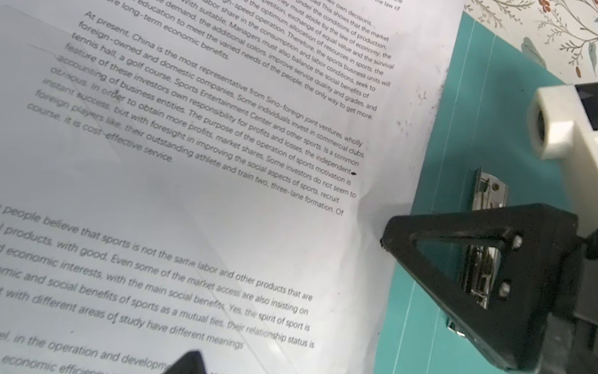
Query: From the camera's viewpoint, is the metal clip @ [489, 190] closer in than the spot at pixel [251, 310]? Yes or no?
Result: No.
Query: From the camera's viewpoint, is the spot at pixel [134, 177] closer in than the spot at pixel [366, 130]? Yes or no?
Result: Yes.
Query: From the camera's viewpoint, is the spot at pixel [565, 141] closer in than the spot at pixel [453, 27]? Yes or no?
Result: Yes.
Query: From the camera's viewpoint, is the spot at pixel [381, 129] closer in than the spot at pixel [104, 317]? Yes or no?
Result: No.
